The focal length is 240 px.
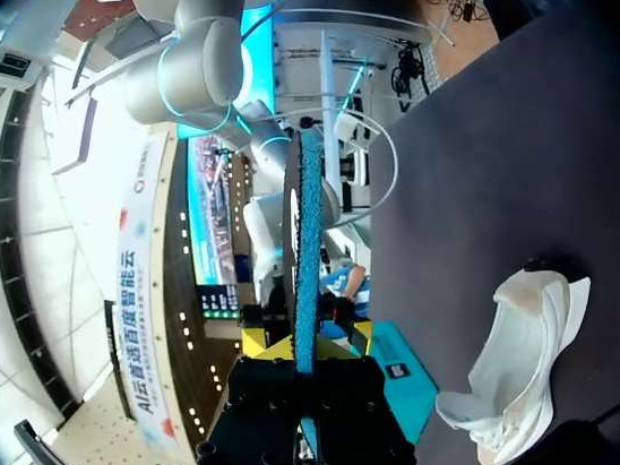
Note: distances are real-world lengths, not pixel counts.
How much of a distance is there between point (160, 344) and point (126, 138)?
5946 mm

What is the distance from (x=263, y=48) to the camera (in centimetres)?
109.8

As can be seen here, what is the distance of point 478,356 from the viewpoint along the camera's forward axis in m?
0.290

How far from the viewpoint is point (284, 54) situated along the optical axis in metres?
2.793

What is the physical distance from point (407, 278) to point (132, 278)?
7.619 metres

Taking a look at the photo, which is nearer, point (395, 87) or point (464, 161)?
point (464, 161)

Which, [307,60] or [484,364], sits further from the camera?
[307,60]

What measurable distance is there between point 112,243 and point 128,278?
125.9 cm

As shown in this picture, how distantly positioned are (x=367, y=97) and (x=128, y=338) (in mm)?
8076

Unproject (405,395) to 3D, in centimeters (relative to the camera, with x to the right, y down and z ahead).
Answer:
(20.7, 34.7, 39.7)

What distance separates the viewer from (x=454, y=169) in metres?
0.383

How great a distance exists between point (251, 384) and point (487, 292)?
14.96 inches

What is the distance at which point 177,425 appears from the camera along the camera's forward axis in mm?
4359

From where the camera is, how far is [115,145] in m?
4.719

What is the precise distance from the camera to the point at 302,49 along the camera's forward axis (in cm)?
266.8

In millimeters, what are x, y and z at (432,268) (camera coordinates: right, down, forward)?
(276, 79, 484)

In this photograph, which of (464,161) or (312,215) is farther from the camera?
(464,161)

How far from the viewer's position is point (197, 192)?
23.409 ft

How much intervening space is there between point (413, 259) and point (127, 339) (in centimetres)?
766.5

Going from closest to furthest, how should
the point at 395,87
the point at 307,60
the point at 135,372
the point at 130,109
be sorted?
1. the point at 130,109
2. the point at 395,87
3. the point at 307,60
4. the point at 135,372

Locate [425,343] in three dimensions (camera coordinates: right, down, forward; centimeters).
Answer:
(28.2, 26.6, 48.7)

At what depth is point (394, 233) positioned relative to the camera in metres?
0.726

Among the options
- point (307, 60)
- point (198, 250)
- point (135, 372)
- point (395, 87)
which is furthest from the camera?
point (198, 250)
